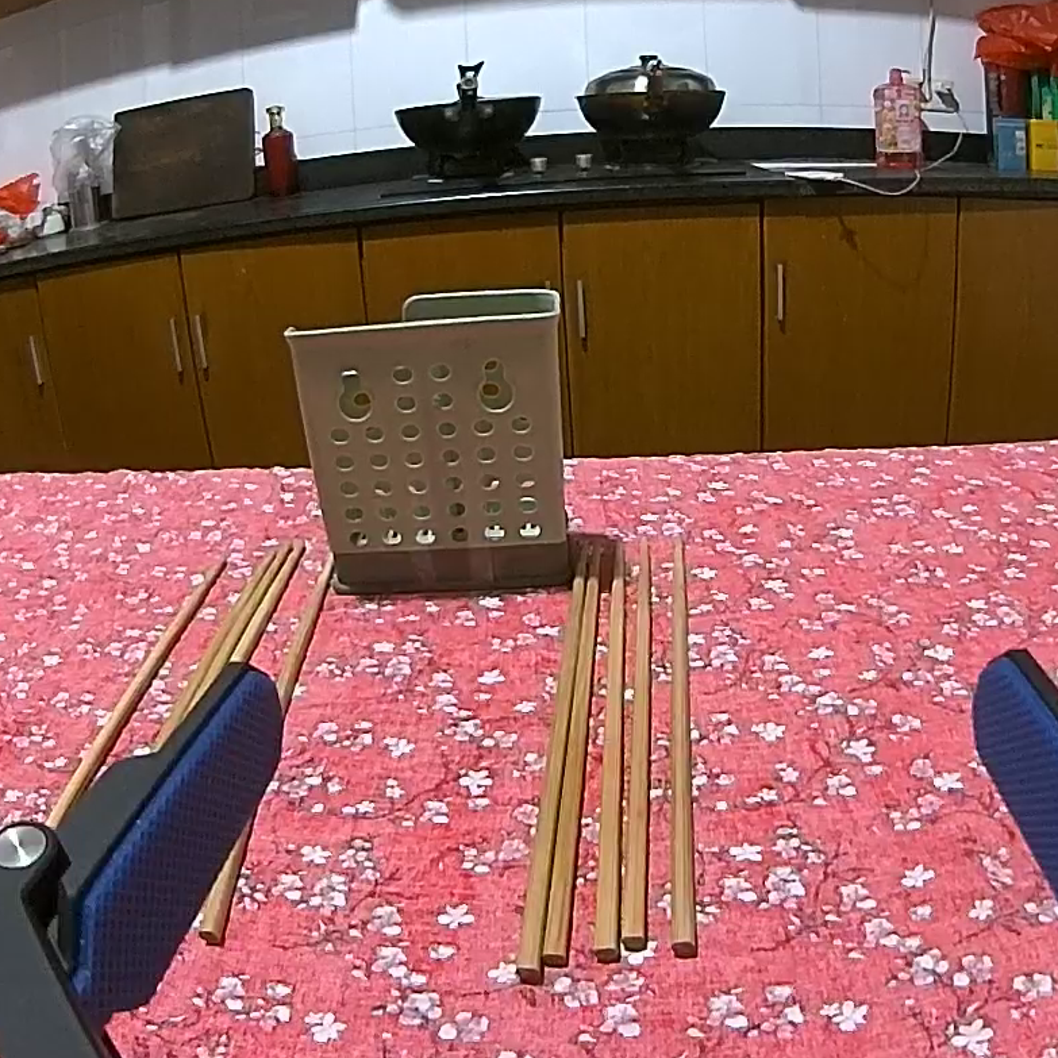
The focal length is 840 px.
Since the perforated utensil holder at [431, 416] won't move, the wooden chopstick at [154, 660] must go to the right in the image to meet it.
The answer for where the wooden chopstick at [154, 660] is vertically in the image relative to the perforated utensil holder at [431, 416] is down.
